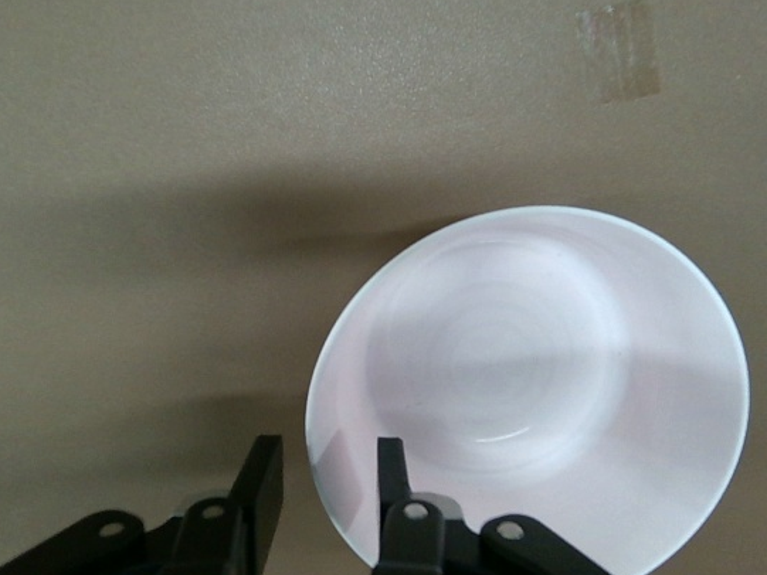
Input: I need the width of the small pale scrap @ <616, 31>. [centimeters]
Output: 2.2 cm
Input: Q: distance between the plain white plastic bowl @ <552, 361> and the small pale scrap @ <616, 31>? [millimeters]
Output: 108 mm
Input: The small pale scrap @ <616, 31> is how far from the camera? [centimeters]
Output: 16.7 cm
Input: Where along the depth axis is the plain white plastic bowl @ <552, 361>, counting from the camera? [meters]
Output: 0.187 m
